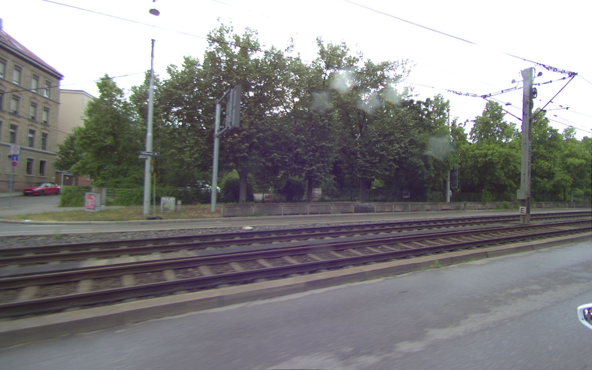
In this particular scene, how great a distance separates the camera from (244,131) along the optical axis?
2077 cm

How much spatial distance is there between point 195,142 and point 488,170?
3799 centimetres

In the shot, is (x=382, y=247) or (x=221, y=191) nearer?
(x=382, y=247)

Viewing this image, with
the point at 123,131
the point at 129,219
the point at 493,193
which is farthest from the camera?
the point at 493,193

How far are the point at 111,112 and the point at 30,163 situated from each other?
872 inches

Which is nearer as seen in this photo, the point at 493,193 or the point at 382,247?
the point at 382,247

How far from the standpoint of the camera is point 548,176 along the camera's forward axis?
4047cm

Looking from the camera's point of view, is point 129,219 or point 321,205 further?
point 321,205

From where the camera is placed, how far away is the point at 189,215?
18506mm

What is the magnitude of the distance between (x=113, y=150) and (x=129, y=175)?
3.14 metres

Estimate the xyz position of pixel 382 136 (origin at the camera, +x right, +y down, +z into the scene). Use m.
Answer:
(7.70, -4.45, 27.83)

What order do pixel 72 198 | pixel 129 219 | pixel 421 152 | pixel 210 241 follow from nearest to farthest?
pixel 210 241 < pixel 129 219 < pixel 72 198 < pixel 421 152

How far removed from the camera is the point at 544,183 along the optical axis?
4675cm

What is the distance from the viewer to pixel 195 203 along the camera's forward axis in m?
23.6

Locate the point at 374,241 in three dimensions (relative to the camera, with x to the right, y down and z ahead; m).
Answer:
(2.22, 1.52, 8.89)

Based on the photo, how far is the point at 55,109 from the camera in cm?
4137

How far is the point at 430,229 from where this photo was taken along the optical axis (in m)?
11.9

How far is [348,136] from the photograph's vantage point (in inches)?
1130

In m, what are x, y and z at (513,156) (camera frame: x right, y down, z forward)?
(26.02, -3.56, 36.77)

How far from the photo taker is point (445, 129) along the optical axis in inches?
1160

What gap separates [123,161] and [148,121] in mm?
9109

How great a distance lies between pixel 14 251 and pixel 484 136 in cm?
4331

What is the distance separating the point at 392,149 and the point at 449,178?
11340mm
